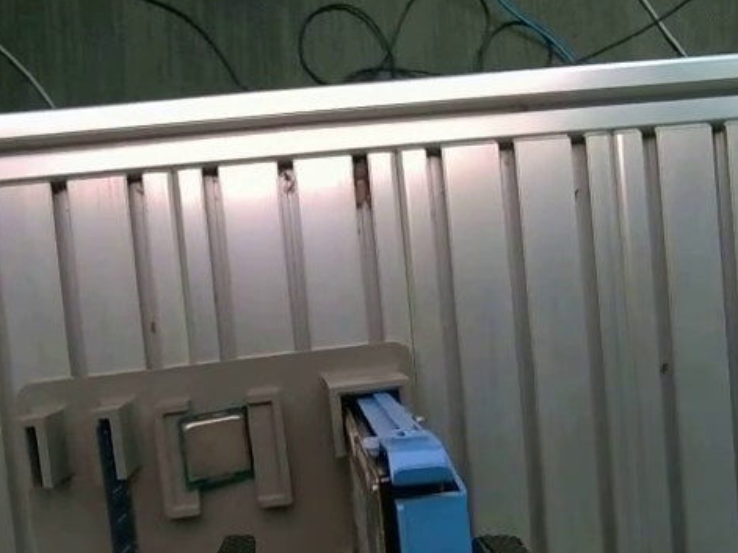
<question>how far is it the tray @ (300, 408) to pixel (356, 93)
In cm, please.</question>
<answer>About 16.9 cm</answer>
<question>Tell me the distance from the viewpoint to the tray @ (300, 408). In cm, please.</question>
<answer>About 31.9 cm</answer>
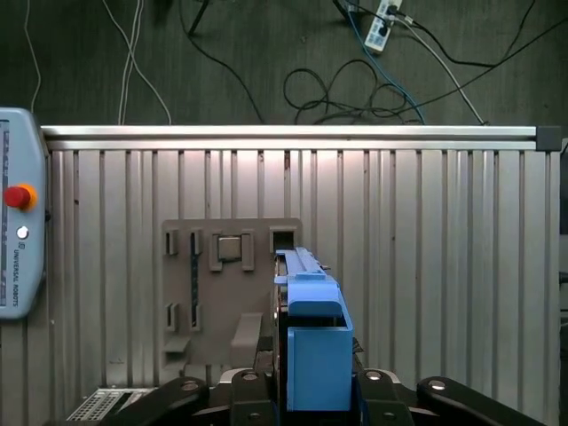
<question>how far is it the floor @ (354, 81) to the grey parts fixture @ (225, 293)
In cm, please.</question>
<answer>About 112.6 cm</answer>
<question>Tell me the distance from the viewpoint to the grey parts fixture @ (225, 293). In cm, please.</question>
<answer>About 52.4 cm</answer>
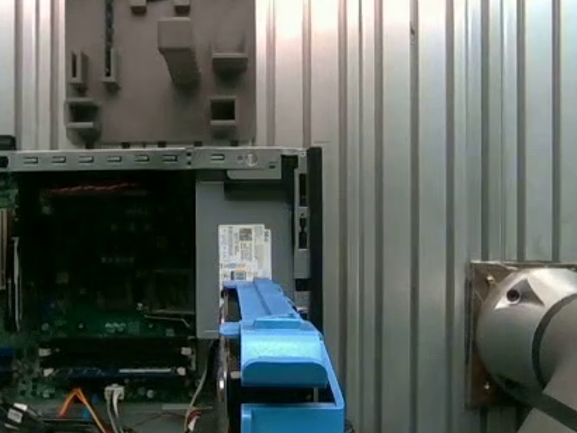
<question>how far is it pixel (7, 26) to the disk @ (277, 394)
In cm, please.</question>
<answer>About 62.2 cm</answer>
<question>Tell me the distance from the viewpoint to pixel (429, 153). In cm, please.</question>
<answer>About 63.9 cm</answer>
